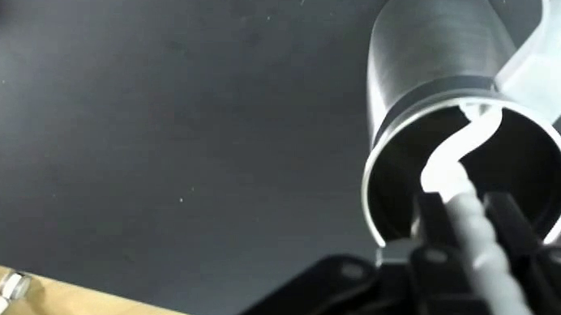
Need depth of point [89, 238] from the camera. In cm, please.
It's roughly 57.3 cm from the lens.
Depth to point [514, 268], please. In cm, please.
13.2 cm.
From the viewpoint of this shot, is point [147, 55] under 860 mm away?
yes
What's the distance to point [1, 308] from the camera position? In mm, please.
1546 mm or so.
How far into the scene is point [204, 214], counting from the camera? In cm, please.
54.1 cm from the camera.
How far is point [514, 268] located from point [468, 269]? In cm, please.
I'd say 1.1 cm.
